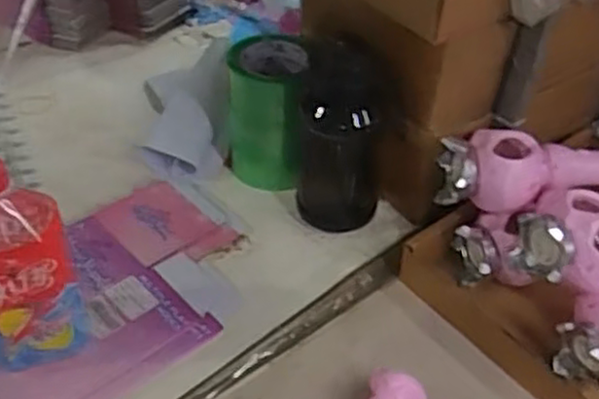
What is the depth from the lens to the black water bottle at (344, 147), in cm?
78.9
